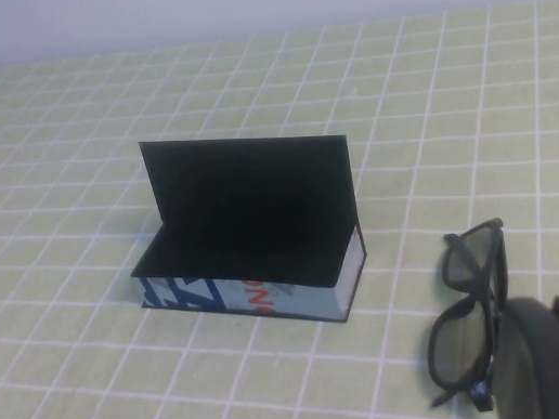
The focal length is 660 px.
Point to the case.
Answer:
(249, 227)

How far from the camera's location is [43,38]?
3.047ft

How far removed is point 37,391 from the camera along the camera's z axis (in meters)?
0.482

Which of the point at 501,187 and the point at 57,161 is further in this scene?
the point at 57,161

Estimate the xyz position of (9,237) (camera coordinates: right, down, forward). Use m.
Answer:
(-0.261, 0.028, 0.648)

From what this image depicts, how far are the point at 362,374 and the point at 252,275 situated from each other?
10.1cm

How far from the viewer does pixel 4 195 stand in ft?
2.328

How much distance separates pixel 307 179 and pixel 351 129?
18.1cm

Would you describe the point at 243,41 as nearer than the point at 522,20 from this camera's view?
No

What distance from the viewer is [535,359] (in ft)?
0.300

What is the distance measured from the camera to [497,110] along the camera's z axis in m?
0.575

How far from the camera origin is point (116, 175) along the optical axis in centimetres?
67.8

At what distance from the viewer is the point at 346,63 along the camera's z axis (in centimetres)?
71.7

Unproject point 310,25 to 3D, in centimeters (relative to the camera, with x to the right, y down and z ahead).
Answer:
(3.8, -22.4, 80.7)

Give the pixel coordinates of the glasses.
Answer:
[465, 314]

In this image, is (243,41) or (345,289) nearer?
(345,289)

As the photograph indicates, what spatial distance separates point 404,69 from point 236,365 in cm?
37.1

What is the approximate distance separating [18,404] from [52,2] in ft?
1.921

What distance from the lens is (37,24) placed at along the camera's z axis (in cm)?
91.2
